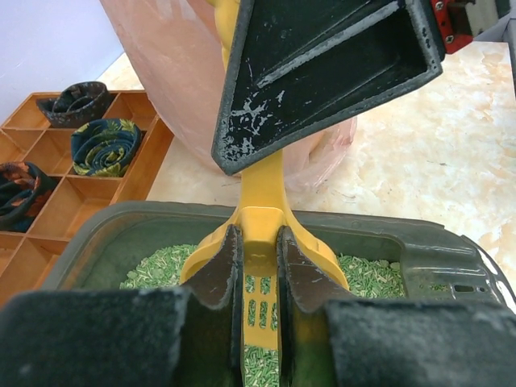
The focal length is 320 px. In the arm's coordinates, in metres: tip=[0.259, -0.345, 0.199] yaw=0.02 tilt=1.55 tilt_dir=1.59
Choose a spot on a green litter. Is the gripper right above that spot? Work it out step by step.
Green litter: at (372, 278)
Going straight down, the gripper lands at: (264, 234)
Offset right in the image ≈ 0.068 m
Offset up in the image ≈ 0.042 m (measured parallel to the ground, though from here the point appears below the landing spot)
Image right, in the arm's axes = (cos(yaw), sin(yaw)) = (cos(0.02), sin(0.02)) = (1.000, 0.020)
Image up, in the arm's axes = (-sin(yaw), cos(yaw)) = (-0.020, 1.000)
Move = offset right × image right + offset up × image up = 0.068 × (1.000, 0.020) + 0.042 × (-0.020, 1.000) = (0.067, 0.043) m
Target = tip + move = (0.259, -0.345) + (0.067, 0.043) = (0.326, -0.302) m
Distance to move = √(0.067² + 0.043²) = 0.080 m
Lined up (within 0.02 m)? 0.080 ≥ 0.02, so no
